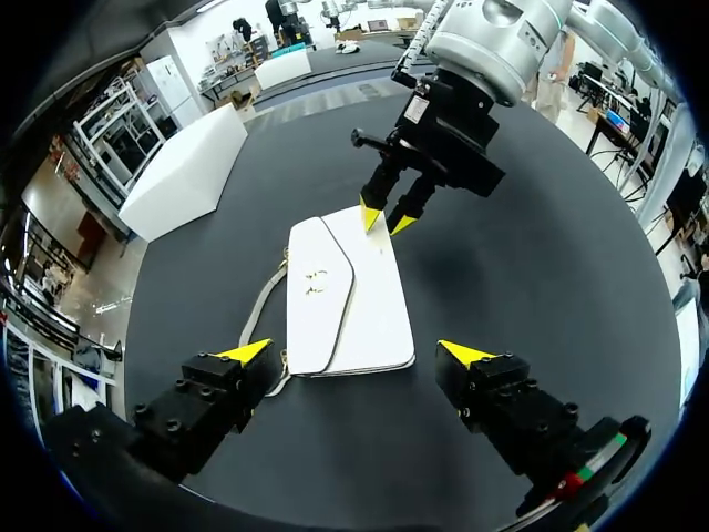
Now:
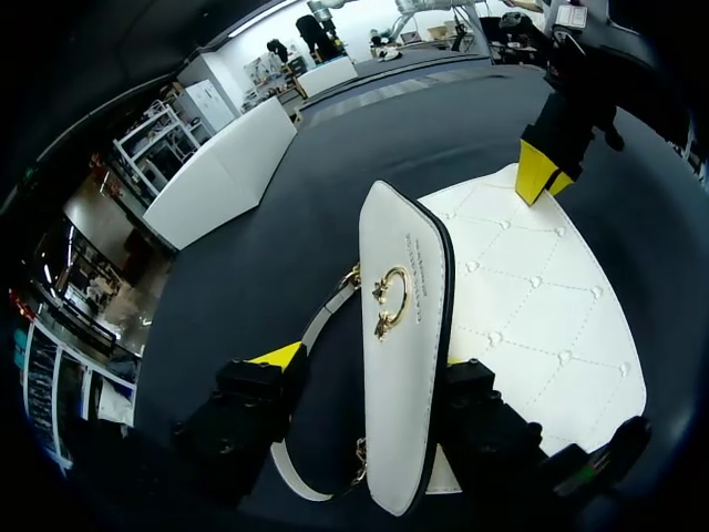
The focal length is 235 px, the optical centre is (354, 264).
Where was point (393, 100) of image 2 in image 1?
[333, 112]
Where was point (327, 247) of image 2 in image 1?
[266, 251]
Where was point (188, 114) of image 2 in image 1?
[146, 92]
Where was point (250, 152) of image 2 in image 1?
[209, 164]
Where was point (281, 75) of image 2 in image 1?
[242, 54]
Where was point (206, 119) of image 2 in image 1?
[163, 97]
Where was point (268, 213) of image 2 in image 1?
[223, 220]
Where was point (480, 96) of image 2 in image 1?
hidden
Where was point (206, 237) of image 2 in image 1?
[172, 234]
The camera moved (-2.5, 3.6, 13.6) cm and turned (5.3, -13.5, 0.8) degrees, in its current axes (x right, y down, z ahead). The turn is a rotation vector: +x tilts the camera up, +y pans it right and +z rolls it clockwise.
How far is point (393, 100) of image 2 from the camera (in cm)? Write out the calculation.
Match in image 1: (333, 112)
Lens distortion: too large to triangulate
Depth ≈ 51.7 cm
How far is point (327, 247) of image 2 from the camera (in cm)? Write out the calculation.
Match in image 1: (266, 251)
Lens distortion: small
Without the rotation = (266, 251) rotated by (-5.3, 13.5, -0.8) degrees = (325, 274)
Parallax in y = 274 − 247 = 27 px
Pixels from centre = 274 − 264 = 10 px
Depth = (focal length × move down − pixels from centre × move ahead) / parallax = (235 × 3.6 − 10 × 13.6) / 27 = (846 − 136) / 27 = 710 / 27 = 26.3 cm
